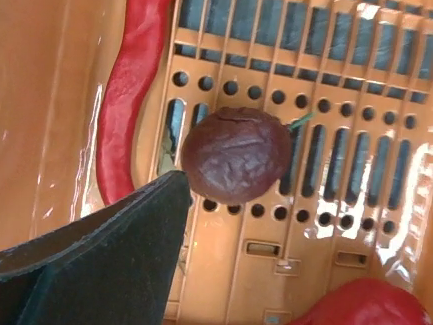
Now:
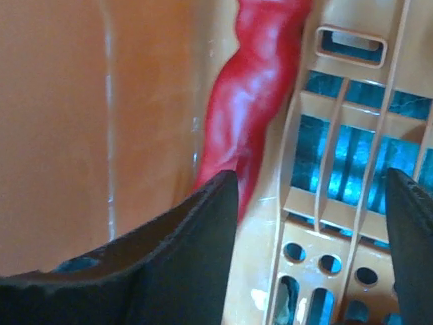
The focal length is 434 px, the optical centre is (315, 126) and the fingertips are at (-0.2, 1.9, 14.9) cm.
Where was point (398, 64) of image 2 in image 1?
out of view
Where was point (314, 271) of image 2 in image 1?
[195, 90]
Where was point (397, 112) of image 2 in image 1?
out of view
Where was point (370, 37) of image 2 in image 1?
out of view
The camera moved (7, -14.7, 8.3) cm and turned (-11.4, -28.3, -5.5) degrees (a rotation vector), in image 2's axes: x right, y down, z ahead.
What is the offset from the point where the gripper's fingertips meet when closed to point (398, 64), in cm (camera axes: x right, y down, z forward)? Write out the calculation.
In image 1: out of view, so can't triangulate
Estimated depth ≈ 15.7 cm
Right of the camera = (x - centre x) × depth / focal length = (398 - 315) × 15.7 / 434 = 3.0 cm
Down from the camera = (y - centre y) × depth / focal length = (64 - 126) × 15.7 / 434 = -2.2 cm
Offset = (right, down, depth) - fingertips = (3.0, -2.2, 15.7) - (-0.2, 1.9, 14.9) = (3.2, -4.1, 0.8) cm
Would the fingertips close on that exact spot? no
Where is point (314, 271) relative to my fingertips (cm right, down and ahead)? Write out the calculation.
In image 1: (195, 90)
Lens distortion: small
With the camera's turn undone = (195, 90) rotated by (11.4, 28.3, 5.5) degrees = (423, -2)
Parallax in y = -2 - 271 = -273 px
Pixels from centre = -2 - 126 = -128 px
Depth = (focal length × move down - pixels from centre × move ahead) / parallax = (434 × (-14.7) - (-128) × 8.3) / (-273) = (-6379.8 - (-1062.4)) / (-273) = -5317.4 / (-273) = 19.5 cm
Right of the camera = (x - centre x) × depth / focal length = (314 - 315) × 19.5 / 434 = 0.0 cm
Down from the camera = (y - centre y) × depth / focal length = (271 - 126) × 19.5 / 434 = 6.5 cm
Offset = (right, down, depth) - fingertips = (0.0, 6.5, 19.5) - (-0.2, 1.9, 14.9) = (0.2, 4.6, 4.6) cm
Would the fingertips close on that exact spot? no
